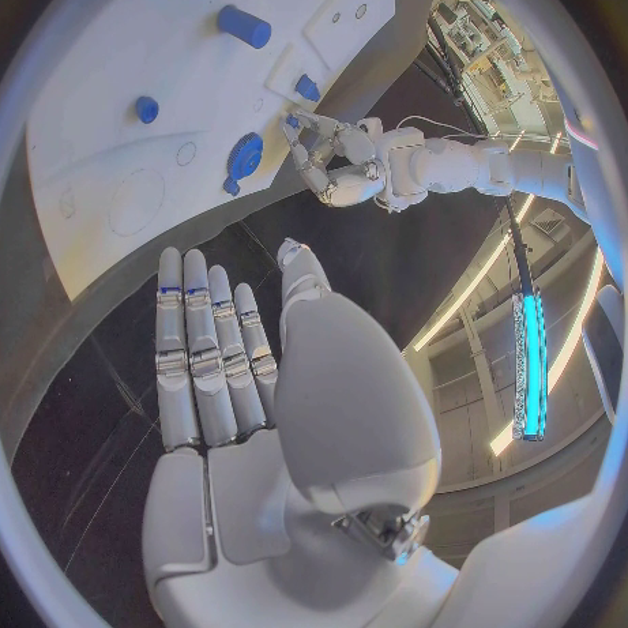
Is the spot at (431, 345) nearer than 2000 mm to the camera or not?
(A) No
(B) Yes
Answer:
A
Depth estimate for the spot at (437, 376), please.
(A) 11046 mm
(B) 2396 mm
(C) 23716 mm
(D) 5145 mm
Answer:
B
Identify the one closer to the camera: the spot at (274, 111) or the spot at (427, 289).
(A) the spot at (274, 111)
(B) the spot at (427, 289)
Answer:
A
Can you tell how far the spot at (169, 162) is from the camera?
(A) 121 mm
(B) 1052 mm
(C) 512 mm
(D) 249 mm
Answer:
A
Say how far the spot at (169, 162) is from the spot at (437, 376).
(A) 6027 mm
(B) 1669 mm
(C) 3172 mm
(D) 11451 mm
Answer:
C
I'd like the distance from the camera to the spot at (184, 236).
(A) 387 mm
(B) 139 mm
(C) 232 mm
(D) 83 mm
Answer:
C
the depth at the spot at (147, 424)?
(A) 537 mm
(B) 305 mm
Answer:
A
